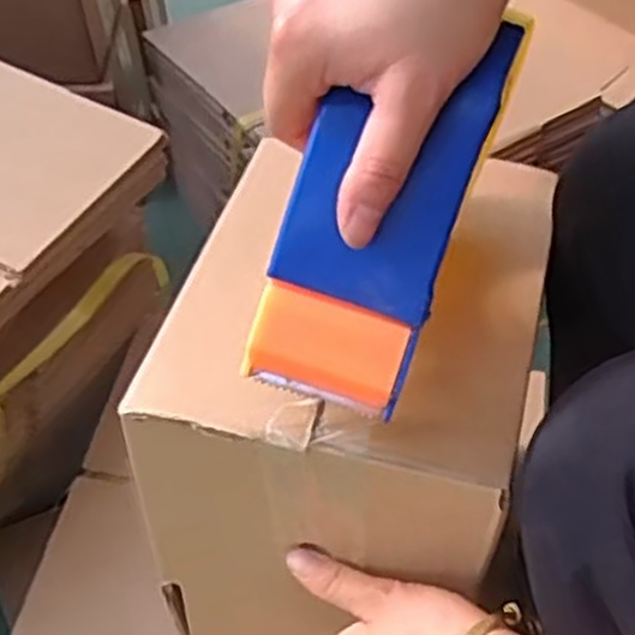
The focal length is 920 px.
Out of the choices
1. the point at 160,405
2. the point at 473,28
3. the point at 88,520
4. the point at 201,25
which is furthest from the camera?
the point at 201,25

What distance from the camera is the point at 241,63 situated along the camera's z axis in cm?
89.5

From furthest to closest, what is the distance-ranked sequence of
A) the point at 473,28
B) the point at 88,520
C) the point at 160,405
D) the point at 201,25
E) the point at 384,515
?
1. the point at 201,25
2. the point at 88,520
3. the point at 384,515
4. the point at 160,405
5. the point at 473,28

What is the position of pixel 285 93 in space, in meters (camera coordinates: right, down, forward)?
(-0.011, -0.076, 0.321)

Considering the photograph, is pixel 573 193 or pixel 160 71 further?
pixel 160 71

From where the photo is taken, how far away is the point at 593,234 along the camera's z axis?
434 millimetres

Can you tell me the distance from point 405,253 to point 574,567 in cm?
12.4

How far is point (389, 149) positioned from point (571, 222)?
0.165m

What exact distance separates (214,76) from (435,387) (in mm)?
597

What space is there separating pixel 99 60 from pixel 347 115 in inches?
27.45

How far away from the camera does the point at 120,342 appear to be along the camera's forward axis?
0.710 meters

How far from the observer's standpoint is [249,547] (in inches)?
21.75

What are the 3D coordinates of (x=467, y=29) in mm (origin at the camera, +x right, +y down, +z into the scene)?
(49, -93, 305)

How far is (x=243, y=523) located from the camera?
1.812ft

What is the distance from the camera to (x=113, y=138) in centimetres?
60.7

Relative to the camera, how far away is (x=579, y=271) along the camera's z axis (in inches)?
17.03

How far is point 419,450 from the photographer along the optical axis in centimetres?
36.1

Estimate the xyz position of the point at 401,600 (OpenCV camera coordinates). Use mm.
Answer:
(36, 123, 389)

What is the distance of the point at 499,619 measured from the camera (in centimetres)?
36.5

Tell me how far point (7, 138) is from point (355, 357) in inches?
14.64

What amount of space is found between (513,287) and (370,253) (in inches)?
4.88

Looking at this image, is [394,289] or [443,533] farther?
[443,533]

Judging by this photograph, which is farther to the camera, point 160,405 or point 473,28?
point 160,405
